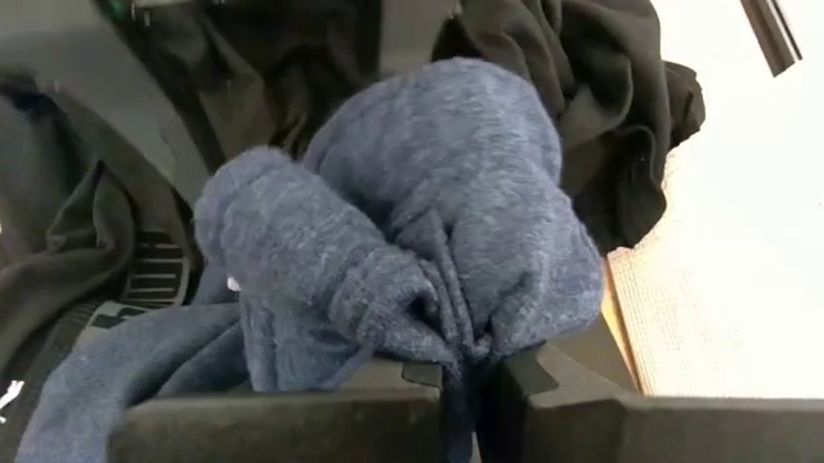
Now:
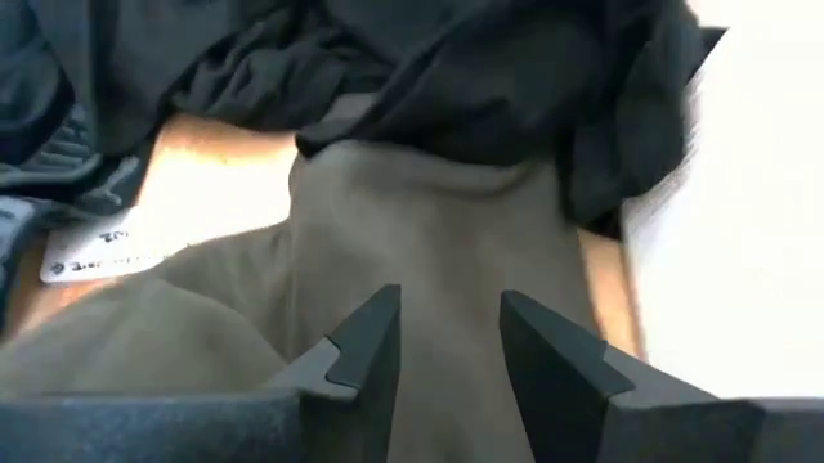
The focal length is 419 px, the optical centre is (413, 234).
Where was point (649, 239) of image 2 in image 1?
[630, 255]
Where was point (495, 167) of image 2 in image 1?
hidden
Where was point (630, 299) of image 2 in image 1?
[614, 291]
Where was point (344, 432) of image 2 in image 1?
on the gripper
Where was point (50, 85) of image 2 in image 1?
[128, 208]
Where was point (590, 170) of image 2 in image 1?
[596, 219]
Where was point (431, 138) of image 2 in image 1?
hidden
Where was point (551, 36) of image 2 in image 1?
[584, 147]
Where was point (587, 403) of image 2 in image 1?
on the gripper
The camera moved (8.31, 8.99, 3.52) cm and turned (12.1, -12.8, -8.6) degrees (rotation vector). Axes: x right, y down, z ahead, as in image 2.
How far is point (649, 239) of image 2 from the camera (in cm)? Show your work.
In image 1: (630, 255)
Lens distortion: small
Without the rotation = (630, 255) rotated by (-12.1, 12.8, 8.6) degrees = (767, 405)
Parallax in y = 405 - 239 = 166 px
Pixels from centre = 405 - 234 = 171 px
Depth = (focal length × move down - pixels from centre × move ahead) / parallax = (419 × 8.99 - 171 × 3.52) / 166 = (3766.81 - 601.92) / 166 = 3164.89 / 166 = 19.1 cm
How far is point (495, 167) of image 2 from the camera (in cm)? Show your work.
In image 1: hidden, so can't triangulate
Depth by eye ≈ 18.9 cm
